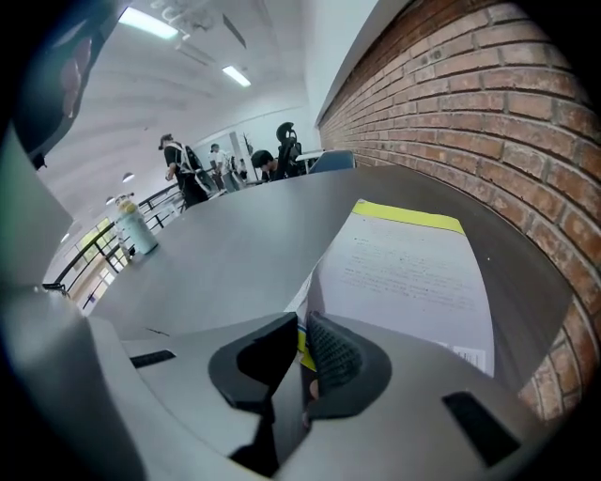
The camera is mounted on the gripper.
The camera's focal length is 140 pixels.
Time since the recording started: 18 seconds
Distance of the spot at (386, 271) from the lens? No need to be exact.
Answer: around 5 inches
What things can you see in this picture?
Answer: There is a book on a dark grey table, a light blue bottle or cup, a brick wall, a black gripper, ceiling lights and some people in the background.
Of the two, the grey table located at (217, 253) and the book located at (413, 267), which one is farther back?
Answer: the grey table
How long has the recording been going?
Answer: The recording has been going for 18 seconds.
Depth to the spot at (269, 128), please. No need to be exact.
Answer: around 133 inches
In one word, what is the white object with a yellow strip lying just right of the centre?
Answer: Book
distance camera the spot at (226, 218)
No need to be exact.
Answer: around 14 inches
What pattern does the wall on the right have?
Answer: Rows of reddish-brown bricks
